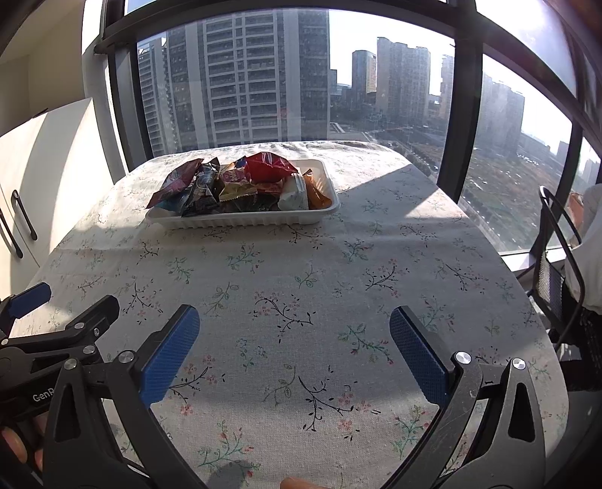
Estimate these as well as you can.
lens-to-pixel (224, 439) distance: 13.0 cm
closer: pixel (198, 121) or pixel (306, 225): Pixel (306, 225)
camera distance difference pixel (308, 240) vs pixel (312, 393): 14.4 cm
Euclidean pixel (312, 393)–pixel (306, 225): 22.6 cm
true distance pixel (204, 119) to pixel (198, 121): 2.1 cm
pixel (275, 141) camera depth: 67.8 cm
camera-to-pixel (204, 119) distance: 62.2 cm
